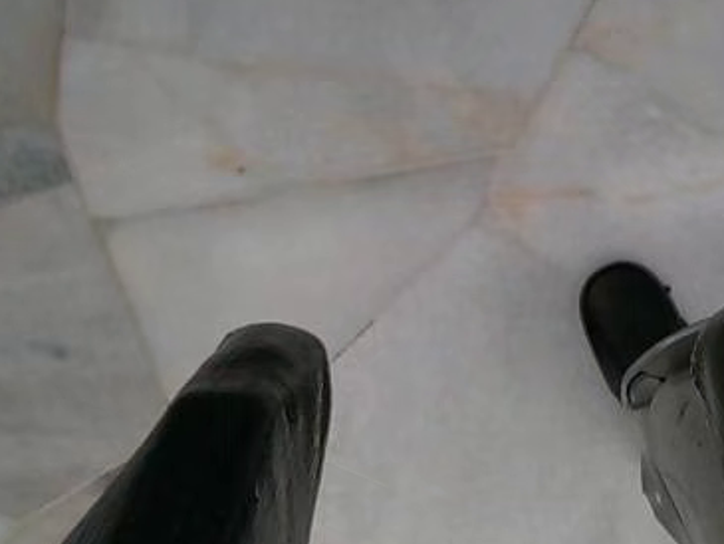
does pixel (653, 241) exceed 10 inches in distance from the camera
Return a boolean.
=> True
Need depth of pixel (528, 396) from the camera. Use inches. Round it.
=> ~25 inches.
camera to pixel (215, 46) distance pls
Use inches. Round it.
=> ~26 inches.
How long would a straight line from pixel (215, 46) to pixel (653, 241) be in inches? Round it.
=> ~15 inches.
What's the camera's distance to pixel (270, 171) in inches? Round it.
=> ~26 inches.
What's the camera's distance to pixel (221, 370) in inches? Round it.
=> ~3 inches.
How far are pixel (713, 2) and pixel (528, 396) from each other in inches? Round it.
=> ~13 inches.
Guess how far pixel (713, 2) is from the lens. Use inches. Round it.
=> ~23 inches.
